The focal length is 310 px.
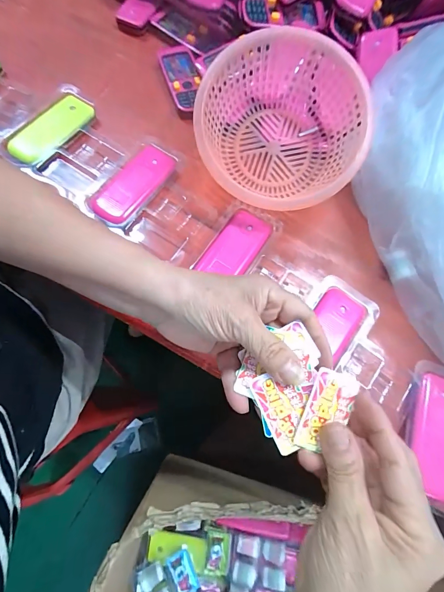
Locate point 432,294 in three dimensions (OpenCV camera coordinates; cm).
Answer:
(20.7, -0.1, 30.0)

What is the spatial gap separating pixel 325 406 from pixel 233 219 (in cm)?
20.8

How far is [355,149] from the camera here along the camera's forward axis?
11.74 inches

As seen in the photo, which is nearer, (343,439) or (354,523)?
(354,523)

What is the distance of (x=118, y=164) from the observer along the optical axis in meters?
0.36

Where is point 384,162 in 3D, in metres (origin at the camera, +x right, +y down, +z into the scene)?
(0.163, -0.134, 0.307)

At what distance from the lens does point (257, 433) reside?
0.84 meters

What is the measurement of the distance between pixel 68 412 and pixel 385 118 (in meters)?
0.51

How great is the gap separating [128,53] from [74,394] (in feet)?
1.48

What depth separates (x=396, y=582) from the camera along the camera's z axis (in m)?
0.15

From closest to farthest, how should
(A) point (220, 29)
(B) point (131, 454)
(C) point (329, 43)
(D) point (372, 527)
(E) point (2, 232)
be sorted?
(D) point (372, 527) → (E) point (2, 232) → (C) point (329, 43) → (A) point (220, 29) → (B) point (131, 454)

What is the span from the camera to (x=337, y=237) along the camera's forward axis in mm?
330

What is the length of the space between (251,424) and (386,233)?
68.6cm

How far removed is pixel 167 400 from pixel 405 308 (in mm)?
735

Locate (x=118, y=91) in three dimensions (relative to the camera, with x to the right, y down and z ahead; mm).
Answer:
(-132, -260, 388)

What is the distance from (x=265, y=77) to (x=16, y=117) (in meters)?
0.29

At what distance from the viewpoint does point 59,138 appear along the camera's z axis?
1.174ft

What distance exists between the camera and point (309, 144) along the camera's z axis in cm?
35.5

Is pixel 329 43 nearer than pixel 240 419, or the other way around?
pixel 329 43

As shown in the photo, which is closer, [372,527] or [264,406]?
[372,527]

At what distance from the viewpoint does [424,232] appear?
279 mm

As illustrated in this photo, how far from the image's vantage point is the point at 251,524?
41.5cm

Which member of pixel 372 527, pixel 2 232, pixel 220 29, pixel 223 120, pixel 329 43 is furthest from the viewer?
pixel 220 29
